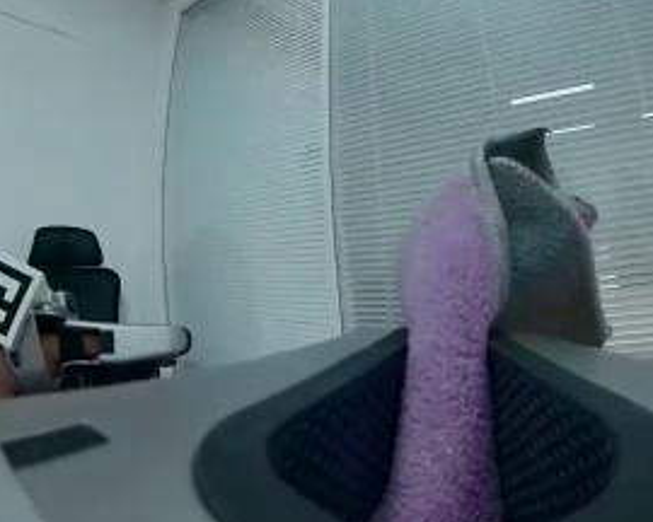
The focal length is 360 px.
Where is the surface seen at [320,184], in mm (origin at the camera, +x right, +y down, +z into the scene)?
(-25, -237, 1168)

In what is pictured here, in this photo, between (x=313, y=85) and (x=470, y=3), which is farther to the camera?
(x=313, y=85)

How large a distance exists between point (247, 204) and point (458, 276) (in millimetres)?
1365

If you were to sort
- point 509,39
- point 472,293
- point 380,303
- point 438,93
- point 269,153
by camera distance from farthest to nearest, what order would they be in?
point 269,153
point 380,303
point 438,93
point 509,39
point 472,293

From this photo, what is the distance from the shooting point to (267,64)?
4.297 feet

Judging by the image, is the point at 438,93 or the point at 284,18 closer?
the point at 438,93

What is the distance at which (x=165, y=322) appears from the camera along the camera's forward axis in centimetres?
189.6

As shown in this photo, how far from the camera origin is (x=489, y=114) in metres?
0.787

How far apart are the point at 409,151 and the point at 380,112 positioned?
0.523 ft

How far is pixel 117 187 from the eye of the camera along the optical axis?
1.878 meters

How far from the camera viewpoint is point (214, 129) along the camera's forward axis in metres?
1.543

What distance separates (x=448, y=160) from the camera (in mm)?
882

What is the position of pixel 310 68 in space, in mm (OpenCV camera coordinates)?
(-85, -645, 1165)

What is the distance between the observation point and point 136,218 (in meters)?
1.952

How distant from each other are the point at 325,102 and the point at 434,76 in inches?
15.24

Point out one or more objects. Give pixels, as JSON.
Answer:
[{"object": "cloth", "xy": [441, 470]}]

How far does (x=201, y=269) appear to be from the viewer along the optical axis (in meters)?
1.644

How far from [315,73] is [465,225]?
1.221 meters
